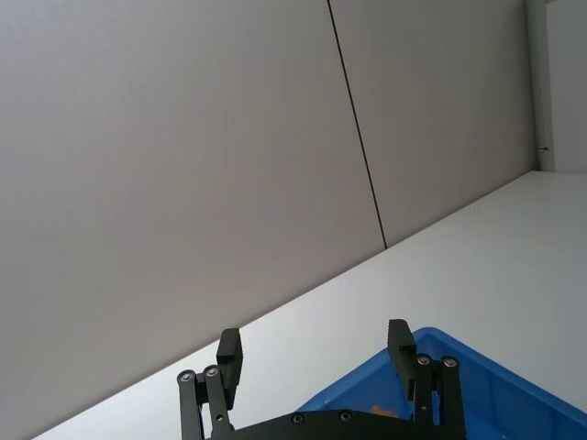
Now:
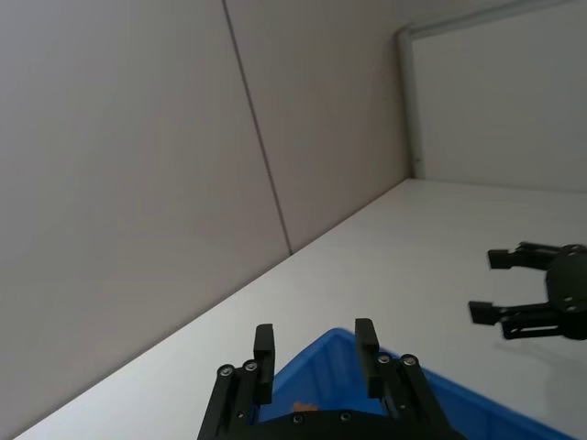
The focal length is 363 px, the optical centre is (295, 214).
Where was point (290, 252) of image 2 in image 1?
[385, 246]
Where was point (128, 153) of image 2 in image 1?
[223, 136]
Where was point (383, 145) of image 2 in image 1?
[501, 131]
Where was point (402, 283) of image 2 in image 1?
[516, 288]
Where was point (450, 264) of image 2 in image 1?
[586, 271]
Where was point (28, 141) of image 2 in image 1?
[137, 124]
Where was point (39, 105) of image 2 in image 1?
[147, 91]
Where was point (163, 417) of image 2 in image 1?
[240, 396]
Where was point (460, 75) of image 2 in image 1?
out of view
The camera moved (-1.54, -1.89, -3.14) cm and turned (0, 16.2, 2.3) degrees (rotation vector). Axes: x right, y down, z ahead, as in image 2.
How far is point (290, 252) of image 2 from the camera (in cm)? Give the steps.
Same point in image 1: (385, 246)
Lens distortion: small
Corrected for the turn = (385, 246) rotated by (0, -16.2, -2.3) degrees = (282, 244)
Shift in x = 282 − 290 = -8 px, too small to triangulate
Depth by eye ≈ 71.0 cm
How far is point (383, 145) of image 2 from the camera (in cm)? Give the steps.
Same point in image 1: (501, 131)
Lens distortion: small
Corrected for the turn = (501, 131) rotated by (0, -16.2, -2.3) degrees = (378, 134)
Shift in y = 134 − 145 = -11 px
Pixels from centre = 134 − 214 = -80 px
Depth = (focal length × move down − pixels from centre × move ahead) ÷ shift = (363 × (-1.89) − (-80) × (-3.14)) ÷ (-11) = (-686.07 − 251.2) ÷ (-11) = -937.27 ÷ (-11) = 85.2 cm
